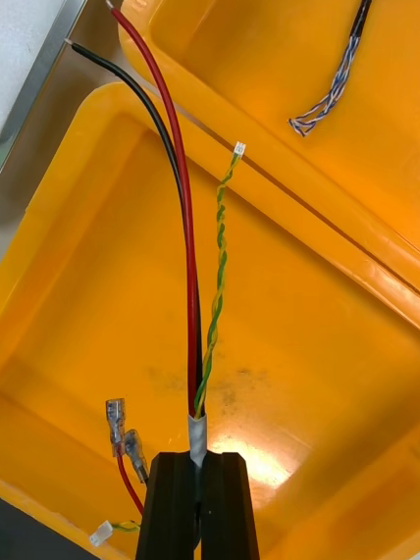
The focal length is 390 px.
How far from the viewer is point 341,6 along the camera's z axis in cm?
22.1

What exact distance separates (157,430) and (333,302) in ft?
0.60

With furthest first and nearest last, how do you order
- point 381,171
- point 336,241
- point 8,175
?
point 8,175 → point 381,171 → point 336,241

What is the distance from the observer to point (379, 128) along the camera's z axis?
0.789 ft

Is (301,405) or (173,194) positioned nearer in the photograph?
(173,194)

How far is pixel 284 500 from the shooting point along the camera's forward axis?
34.8 cm

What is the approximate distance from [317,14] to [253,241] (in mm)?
141

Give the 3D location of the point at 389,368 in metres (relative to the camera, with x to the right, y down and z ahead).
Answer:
(0.136, 0.067, 0.296)

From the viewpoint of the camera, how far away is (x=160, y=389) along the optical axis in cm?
32.0

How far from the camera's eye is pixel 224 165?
196mm

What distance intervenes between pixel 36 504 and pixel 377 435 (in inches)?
10.72

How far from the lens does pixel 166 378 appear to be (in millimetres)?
316

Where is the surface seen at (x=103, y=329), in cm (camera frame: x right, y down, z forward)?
(-8.5, 3.9, 30.7)

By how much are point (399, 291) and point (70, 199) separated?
18.8 centimetres

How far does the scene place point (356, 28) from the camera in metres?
0.22

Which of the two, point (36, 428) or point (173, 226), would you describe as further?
point (36, 428)

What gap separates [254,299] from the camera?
28.7cm

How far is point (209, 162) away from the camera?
196 mm

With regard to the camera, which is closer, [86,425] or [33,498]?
[33,498]

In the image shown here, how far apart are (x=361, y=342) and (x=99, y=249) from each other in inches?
8.13

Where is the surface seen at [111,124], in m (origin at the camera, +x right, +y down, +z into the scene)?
(-0.051, -0.080, 0.197)

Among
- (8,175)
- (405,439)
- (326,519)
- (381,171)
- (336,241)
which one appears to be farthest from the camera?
(326,519)

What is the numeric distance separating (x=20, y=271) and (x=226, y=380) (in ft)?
0.57
